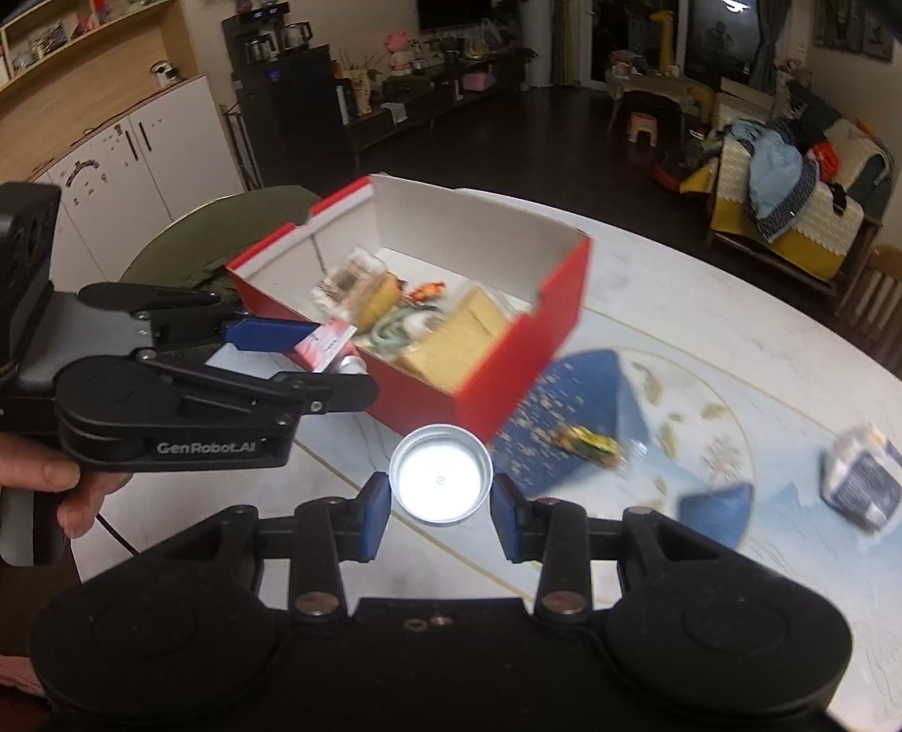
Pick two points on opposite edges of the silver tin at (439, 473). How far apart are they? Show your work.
Real size ≈ 3.7 cm
Edge pixels: (408, 513), (472, 434)
Apparent size = √((472 − 408)² + (513 − 434)²) = 102 px
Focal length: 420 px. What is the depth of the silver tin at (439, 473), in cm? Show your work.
Distance from the camera = focal length × real size ÷ apparent size = 420 × 3.7 ÷ 102 = 15.2 cm
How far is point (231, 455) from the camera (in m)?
0.126
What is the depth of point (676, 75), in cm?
270.0
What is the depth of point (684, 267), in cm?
47.3
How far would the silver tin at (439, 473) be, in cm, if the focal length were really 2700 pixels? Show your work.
Distance from the camera = focal length × real size ÷ apparent size = 2700 × 3.7 ÷ 102 = 97.9 cm
